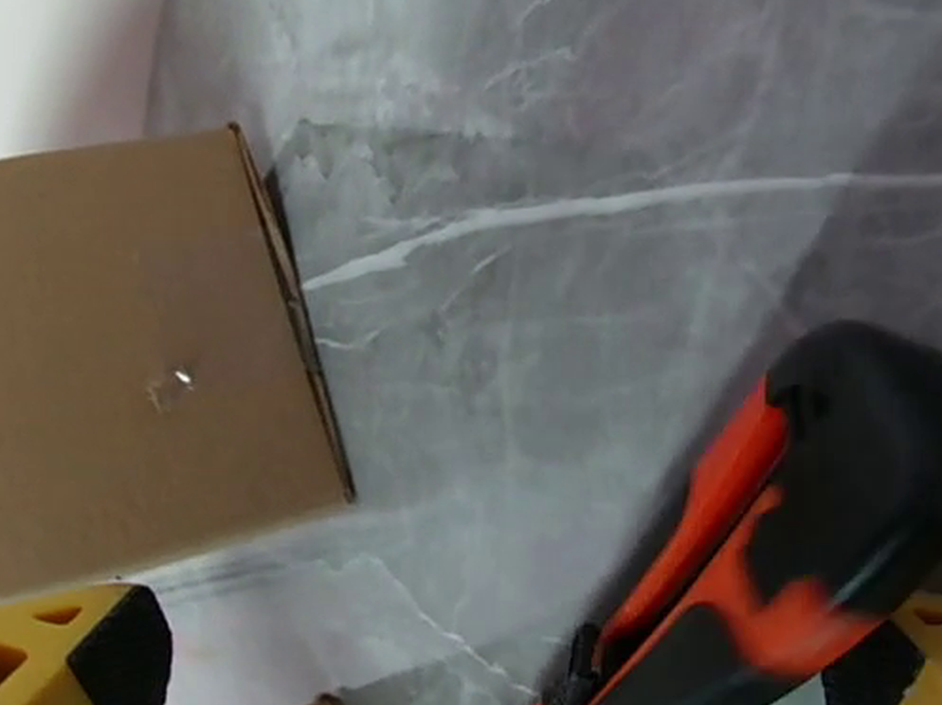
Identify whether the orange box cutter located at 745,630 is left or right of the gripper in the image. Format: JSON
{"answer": "right"}

